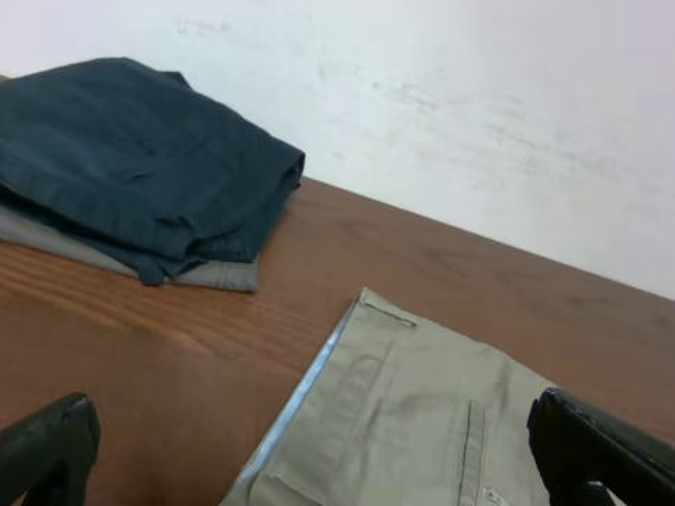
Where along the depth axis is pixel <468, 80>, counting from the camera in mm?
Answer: Estimated at 538 mm.
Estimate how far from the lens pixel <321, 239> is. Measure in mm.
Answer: It's about 491 mm away.
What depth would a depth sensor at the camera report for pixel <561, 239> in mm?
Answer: 643 mm.
